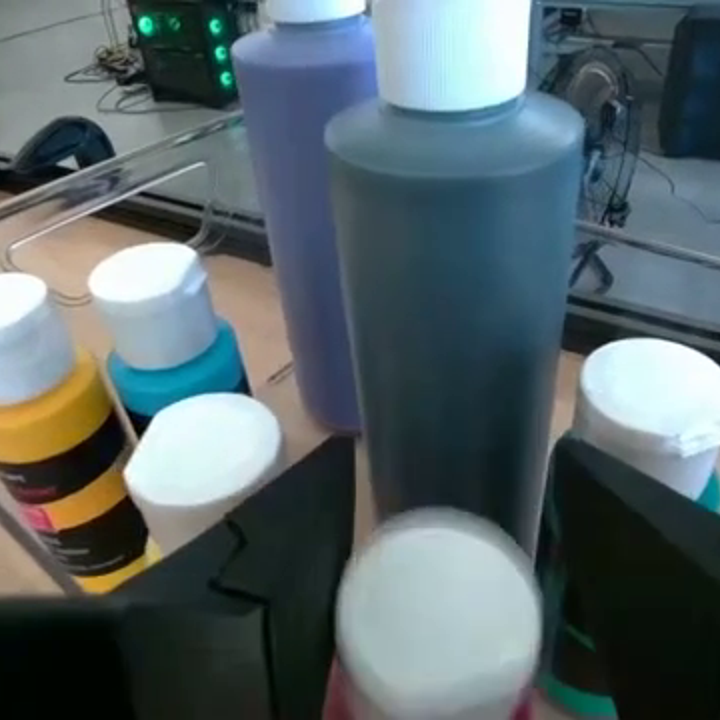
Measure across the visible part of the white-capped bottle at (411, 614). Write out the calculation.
Actual size ~ 2.7 cm
Opposite edges: (337, 614), (541, 614)
Apparent size = 541 - 337 = 204 px
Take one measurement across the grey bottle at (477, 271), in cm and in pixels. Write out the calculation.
Actual size ~ 4.6 cm
Opposite edges: (340, 255), (566, 282)
Apparent size = sqrt((566 - 340)**2 + (282 - 255)**2) = 228 px
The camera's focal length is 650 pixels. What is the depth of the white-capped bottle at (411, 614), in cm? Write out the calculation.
Distance = focal length * actual size / apparent size = 650 * 2.7 / 204 = 8.6 cm
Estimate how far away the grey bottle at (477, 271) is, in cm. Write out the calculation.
Distance = focal length * actual size / apparent size = 650 * 4.6 / 228 = 13.1 cm
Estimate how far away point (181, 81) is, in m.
3.240
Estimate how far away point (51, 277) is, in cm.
35.8
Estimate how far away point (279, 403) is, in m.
0.270
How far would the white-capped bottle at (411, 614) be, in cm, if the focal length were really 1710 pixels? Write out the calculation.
Distance = focal length * actual size / apparent size = 1710 * 2.7 / 204 = 22.6 cm
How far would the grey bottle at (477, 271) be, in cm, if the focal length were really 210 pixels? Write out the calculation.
Distance = focal length * actual size / apparent size = 210 * 4.6 / 228 = 4.2 cm
